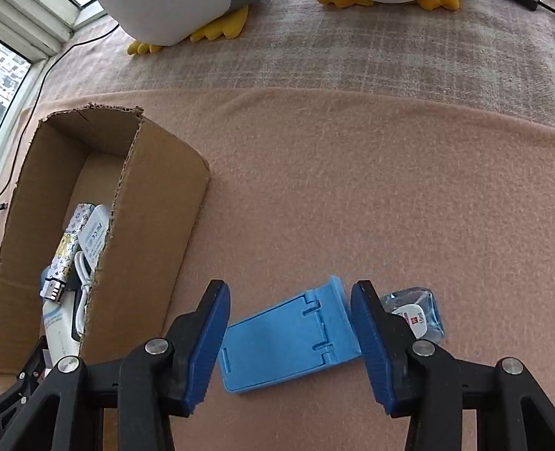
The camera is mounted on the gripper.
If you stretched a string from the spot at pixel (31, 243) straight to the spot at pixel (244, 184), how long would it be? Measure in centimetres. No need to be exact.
~21 cm
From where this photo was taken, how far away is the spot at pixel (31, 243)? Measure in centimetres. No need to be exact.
Estimated at 21 cm.
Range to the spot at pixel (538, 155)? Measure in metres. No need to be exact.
The spot at pixel (538, 155) sits about 0.11 m away.
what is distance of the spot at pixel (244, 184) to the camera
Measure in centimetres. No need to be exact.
It's about 18 cm away.
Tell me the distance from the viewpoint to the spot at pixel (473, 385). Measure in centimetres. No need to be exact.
Estimated at 6 cm.
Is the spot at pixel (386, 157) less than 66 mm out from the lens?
No
